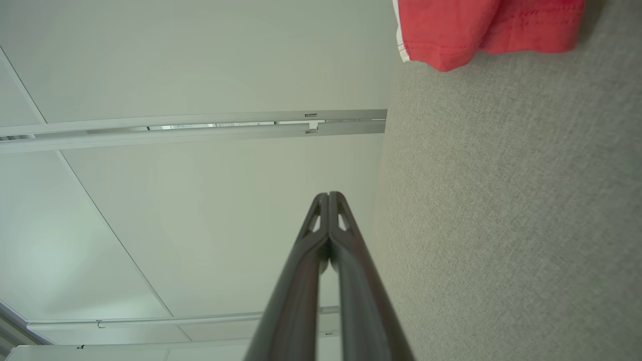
Input: What is the depth value of the spot at pixel (176, 336) in centimeters?
Output: 128.1
Input: What is the depth value of the spot at pixel (96, 30) in centimeters?
Output: 54.8
Input: What is the depth value of the spot at pixel (493, 131) in centimeters?
Output: 16.2
Input: What is the depth value of the spot at pixel (320, 154) in centimeters?
Output: 76.8
